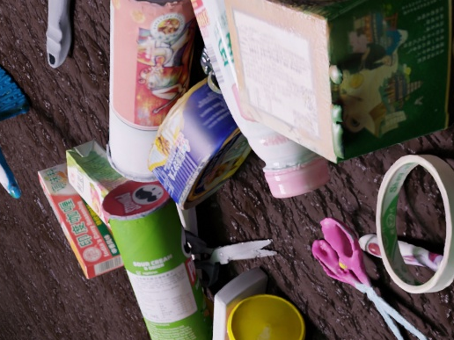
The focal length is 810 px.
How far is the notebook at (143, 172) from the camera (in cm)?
92.0
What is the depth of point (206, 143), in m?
0.633
